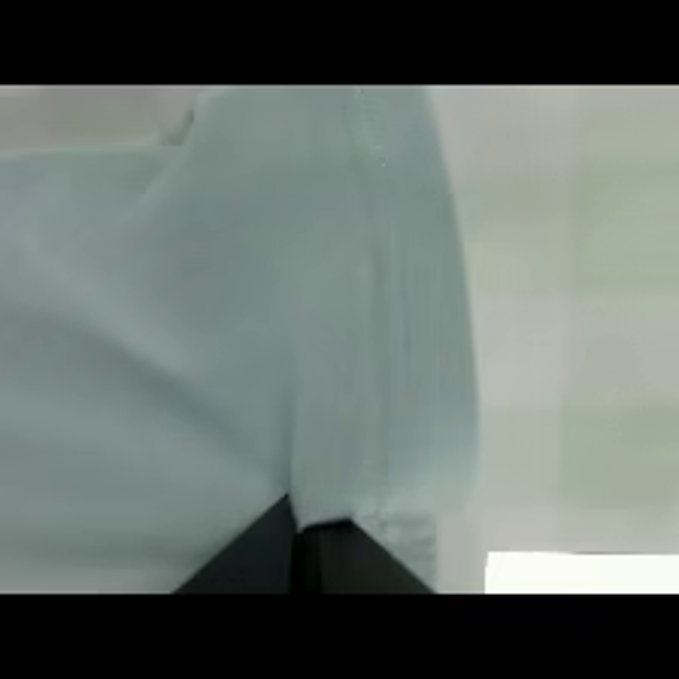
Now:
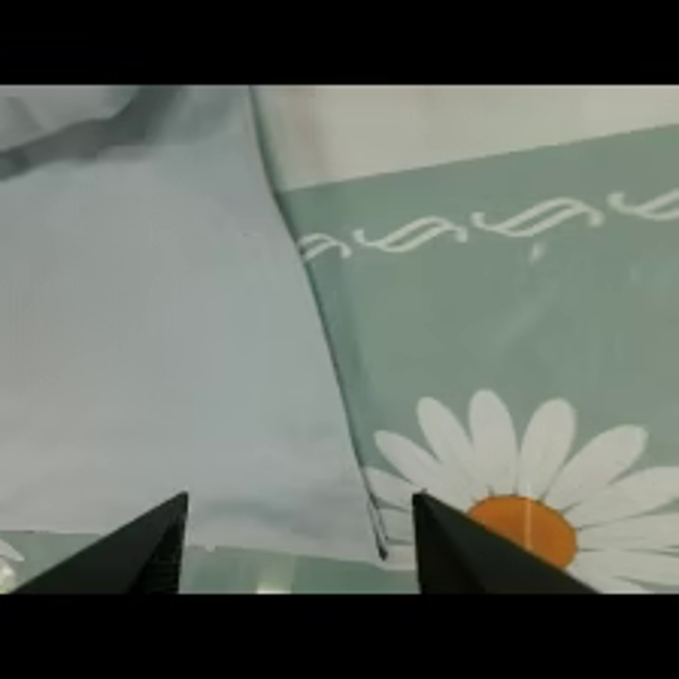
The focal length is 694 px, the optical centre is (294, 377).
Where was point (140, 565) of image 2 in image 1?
on the gripper
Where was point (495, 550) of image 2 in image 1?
on the gripper
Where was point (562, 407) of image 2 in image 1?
out of view
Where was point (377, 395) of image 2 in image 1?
out of view
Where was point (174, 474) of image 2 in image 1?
out of view
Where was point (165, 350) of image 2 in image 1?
out of view
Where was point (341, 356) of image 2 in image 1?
out of view
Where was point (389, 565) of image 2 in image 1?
out of view
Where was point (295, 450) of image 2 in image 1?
out of view
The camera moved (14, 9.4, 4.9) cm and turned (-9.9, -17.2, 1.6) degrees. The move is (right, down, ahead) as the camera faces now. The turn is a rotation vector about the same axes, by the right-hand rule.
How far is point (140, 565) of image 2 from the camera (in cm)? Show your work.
Match in image 1: it moves with the camera, so can't triangulate
Estimated depth ≈ 15.0 cm
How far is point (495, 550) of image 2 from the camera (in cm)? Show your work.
Match in image 1: it moves with the camera, so can't triangulate
Estimated depth ≈ 15.2 cm
